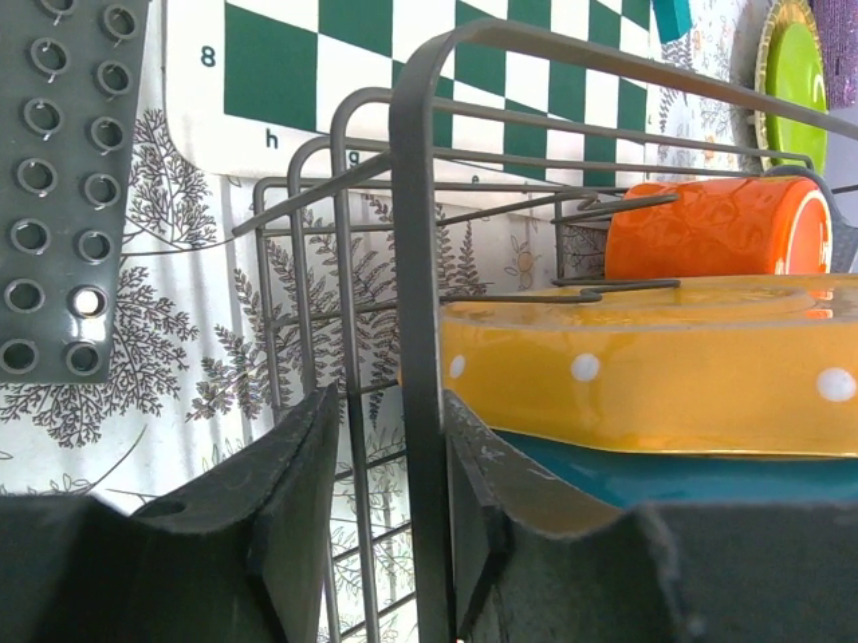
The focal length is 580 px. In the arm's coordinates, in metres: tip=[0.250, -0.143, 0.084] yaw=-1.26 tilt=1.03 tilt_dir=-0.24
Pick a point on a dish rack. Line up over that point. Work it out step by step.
Dish rack: pixel (402, 157)
Going straight down, the gripper lands at: (245, 370)
Offset right in the image ≈ -0.018 m, after correcting for the viewing angle (in raw pixels, the point is right of the landing spot)
Offset up in the image ≈ 0.054 m
Image right, in the arm's axes = (cos(yaw), sin(yaw)) = (cos(-1.26), sin(-1.26)) = (0.306, -0.952)
Image up, in the arm's axes = (-sin(yaw), cos(yaw)) = (0.952, 0.306)
Move = offset right × image right + offset up × image up = -0.018 × (0.306, -0.952) + 0.054 × (0.952, 0.306) = (0.046, 0.034) m
Target = tip + move = (0.250, -0.143) + (0.046, 0.034) = (0.296, -0.109) m
Length of the move = √(0.046² + 0.034²) = 0.057 m
Already lined up (within 0.02 m)? 0.057 ≥ 0.02, so no
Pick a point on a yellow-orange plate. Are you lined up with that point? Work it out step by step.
Yellow-orange plate: pixel (788, 365)
Going straight down, the gripper lands at: (245, 370)
Offset right in the image ≈ 0.047 m
Offset up in the image ≈ 0.012 m
Image right, in the arm's axes = (cos(yaw), sin(yaw)) = (cos(-1.26), sin(-1.26)) = (0.306, -0.952)
Image up, in the arm's axes = (-sin(yaw), cos(yaw)) = (0.952, 0.306)
Move = offset right × image right + offset up × image up = 0.047 × (0.306, -0.952) + 0.012 × (0.952, 0.306) = (0.026, -0.041) m
Target = tip + move = (0.250, -0.143) + (0.026, -0.041) = (0.276, -0.184) m
Length of the move = √(0.026² + (-0.041)²) = 0.049 m
Lined up (within 0.02 m)? 0.049 ≥ 0.02, so no
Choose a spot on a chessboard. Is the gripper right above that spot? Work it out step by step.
Chessboard: pixel (268, 59)
Going straight down, the gripper lands at: (245, 370)
Offset right in the image ≈ 0.008 m
Offset up in the image ≈ 0.111 m
Image right, in the arm's axes = (cos(yaw), sin(yaw)) = (cos(-1.26), sin(-1.26)) = (0.306, -0.952)
Image up, in the arm's axes = (-sin(yaw), cos(yaw)) = (0.952, 0.306)
Move = offset right × image right + offset up × image up = 0.008 × (0.306, -0.952) + 0.111 × (0.952, 0.306) = (0.108, 0.026) m
Target = tip + move = (0.250, -0.143) + (0.108, 0.026) = (0.358, -0.117) m
Length of the move = √(0.108² + 0.026²) = 0.111 m
Lined up (within 0.02 m)? 0.111 ≥ 0.02, so no
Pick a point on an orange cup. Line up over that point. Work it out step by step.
Orange cup: pixel (742, 227)
Going straight down, the gripper lands at: (245, 370)
Offset right in the image ≈ 0.215 m
Offset up in the image ≈ 0.061 m
Image right, in the arm's axes = (cos(yaw), sin(yaw)) = (cos(-1.26), sin(-1.26)) = (0.306, -0.952)
Image up, in the arm's axes = (-sin(yaw), cos(yaw)) = (0.952, 0.306)
Move = offset right × image right + offset up × image up = 0.215 × (0.306, -0.952) + 0.061 × (0.952, 0.306) = (0.124, -0.186) m
Target = tip + move = (0.250, -0.143) + (0.124, -0.186) = (0.374, -0.329) m
Length of the move = √(0.124² + (-0.186)²) = 0.224 m
Already lined up (within 0.02 m)? 0.224 ≥ 0.02, so no
